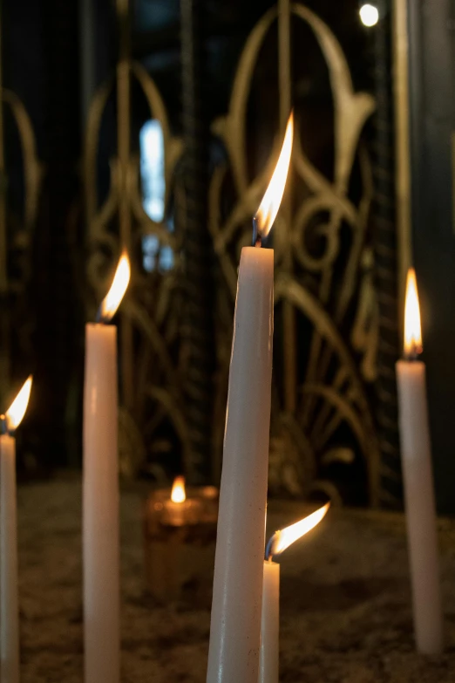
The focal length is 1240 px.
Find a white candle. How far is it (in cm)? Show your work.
Position in the image: (417, 484)
Endpoints: (410, 272), (428, 652)
Size in pixels = sqrt((428 - 410)**2 + (652 - 272)**2) = 380 px
Actual size ~ 17.5 cm
Depth = focal length * actual size / size in pixels = 1240 * 17.5 / 380 = 57.1 cm
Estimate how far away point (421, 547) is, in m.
0.570
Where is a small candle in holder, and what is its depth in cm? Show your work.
Position in the image: (179, 539)
Endpoints: (169, 601), (183, 478)
Size in pixels = sqrt((183 - 169)**2 + (601 - 478)**2) = 124 px
Actual size ~ 6.8 cm
Depth = focal length * actual size / size in pixels = 1240 * 6.8 / 124 = 68.0 cm
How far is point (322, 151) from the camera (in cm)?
97.1
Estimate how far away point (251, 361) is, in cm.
43.0
